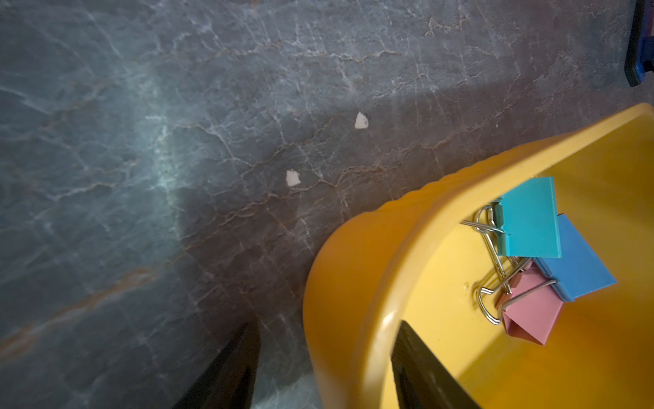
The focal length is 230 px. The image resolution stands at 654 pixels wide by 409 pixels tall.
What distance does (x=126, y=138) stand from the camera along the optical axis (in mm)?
79

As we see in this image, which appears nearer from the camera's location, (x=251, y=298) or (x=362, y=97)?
(x=251, y=298)

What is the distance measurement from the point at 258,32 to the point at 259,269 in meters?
0.095

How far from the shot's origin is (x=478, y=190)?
0.060m

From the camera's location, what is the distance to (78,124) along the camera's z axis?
7.4 centimetres

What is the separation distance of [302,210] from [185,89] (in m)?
0.064

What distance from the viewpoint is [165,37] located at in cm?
8.4

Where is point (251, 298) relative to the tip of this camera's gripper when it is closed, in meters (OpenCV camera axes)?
(-0.031, -0.012, 0.003)

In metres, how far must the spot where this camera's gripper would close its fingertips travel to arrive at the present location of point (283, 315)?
0.021

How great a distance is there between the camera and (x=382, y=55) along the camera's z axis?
0.413 ft

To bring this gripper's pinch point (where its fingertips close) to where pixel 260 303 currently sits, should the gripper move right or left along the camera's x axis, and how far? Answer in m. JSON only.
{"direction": "left", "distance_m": 0.028}

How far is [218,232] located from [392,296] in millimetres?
72

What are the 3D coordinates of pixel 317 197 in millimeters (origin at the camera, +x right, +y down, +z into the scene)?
(-3, -2, 111)

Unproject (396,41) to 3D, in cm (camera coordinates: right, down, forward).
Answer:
(4.1, -8.5, 13.0)

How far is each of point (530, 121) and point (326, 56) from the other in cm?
19.5

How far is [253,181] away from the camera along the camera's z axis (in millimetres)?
98

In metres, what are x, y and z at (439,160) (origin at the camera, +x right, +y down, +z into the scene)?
(0.074, -0.025, 0.147)

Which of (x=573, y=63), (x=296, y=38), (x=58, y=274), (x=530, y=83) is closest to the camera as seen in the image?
(x=58, y=274)

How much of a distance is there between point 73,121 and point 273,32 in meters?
0.078

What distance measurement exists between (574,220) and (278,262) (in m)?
0.238

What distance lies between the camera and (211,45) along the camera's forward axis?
0.090m

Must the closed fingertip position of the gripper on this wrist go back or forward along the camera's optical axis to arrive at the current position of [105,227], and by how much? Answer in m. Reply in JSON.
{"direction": "back", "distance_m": 0.018}

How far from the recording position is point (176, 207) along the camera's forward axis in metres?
0.086

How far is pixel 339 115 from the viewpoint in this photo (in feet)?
0.377

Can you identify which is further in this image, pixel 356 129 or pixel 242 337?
pixel 356 129

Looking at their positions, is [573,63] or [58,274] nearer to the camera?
[58,274]

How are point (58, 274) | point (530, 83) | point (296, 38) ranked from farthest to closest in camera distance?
point (530, 83)
point (296, 38)
point (58, 274)
